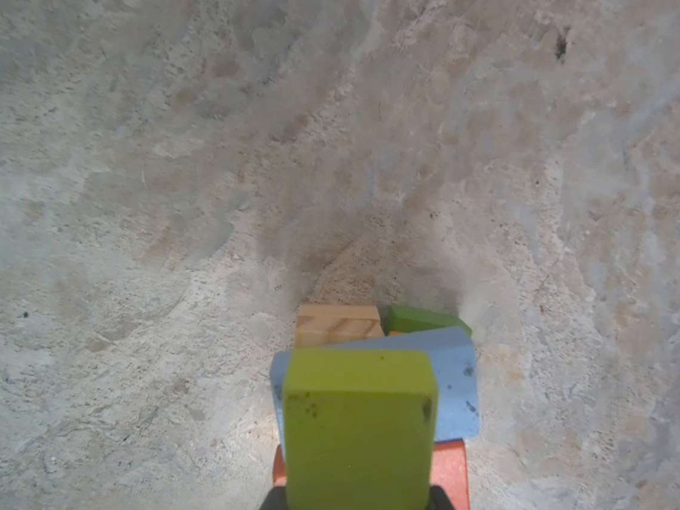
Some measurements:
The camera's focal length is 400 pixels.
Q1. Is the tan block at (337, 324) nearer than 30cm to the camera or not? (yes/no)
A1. yes

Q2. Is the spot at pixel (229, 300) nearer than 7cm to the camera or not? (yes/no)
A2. no

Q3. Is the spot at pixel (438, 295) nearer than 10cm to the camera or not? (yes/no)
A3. no

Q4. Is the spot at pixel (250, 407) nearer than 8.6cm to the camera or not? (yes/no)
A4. no

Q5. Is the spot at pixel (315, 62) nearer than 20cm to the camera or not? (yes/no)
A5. yes

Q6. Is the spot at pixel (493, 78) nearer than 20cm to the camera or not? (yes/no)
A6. yes

